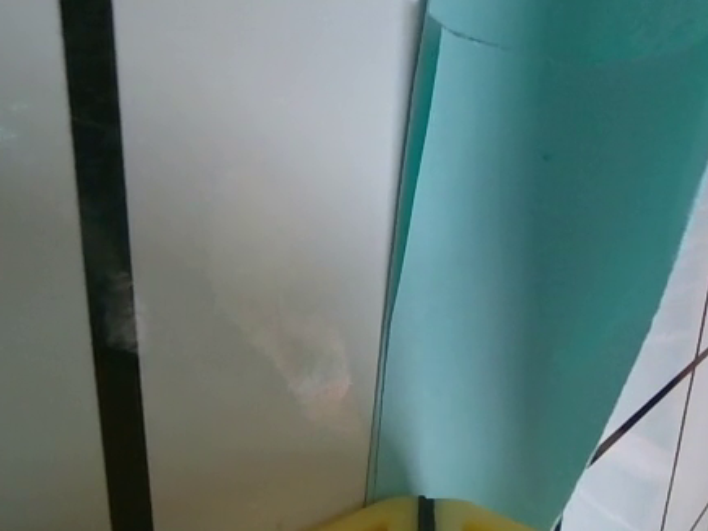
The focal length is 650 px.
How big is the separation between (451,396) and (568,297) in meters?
0.023

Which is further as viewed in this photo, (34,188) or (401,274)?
(401,274)

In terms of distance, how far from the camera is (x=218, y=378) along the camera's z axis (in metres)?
0.066

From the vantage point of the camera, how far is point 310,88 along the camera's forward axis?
67mm

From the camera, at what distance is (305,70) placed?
6.6 cm

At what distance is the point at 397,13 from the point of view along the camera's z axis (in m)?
0.073

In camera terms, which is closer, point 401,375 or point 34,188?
point 34,188

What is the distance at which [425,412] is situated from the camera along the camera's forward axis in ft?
0.302

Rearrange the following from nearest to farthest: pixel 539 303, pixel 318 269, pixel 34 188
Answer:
pixel 34 188 → pixel 318 269 → pixel 539 303

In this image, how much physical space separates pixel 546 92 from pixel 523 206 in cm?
1.5

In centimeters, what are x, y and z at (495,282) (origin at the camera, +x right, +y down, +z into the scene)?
(2.0, 0.2, 9.1)

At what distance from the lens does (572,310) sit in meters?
0.095

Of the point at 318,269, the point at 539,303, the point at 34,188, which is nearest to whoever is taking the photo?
the point at 34,188

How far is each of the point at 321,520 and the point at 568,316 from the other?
0.047m

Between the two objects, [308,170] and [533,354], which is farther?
[533,354]

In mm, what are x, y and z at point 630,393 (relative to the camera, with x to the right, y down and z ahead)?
(74, 34, 165)

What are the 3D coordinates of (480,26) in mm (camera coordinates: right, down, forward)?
(15, -29, 78)

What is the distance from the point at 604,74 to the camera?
0.081 m

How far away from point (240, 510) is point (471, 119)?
0.178ft

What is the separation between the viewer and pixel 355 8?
6.9 cm

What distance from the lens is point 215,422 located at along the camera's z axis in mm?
67

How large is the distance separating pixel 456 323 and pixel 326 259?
1.02 inches

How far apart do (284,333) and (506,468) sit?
53 millimetres
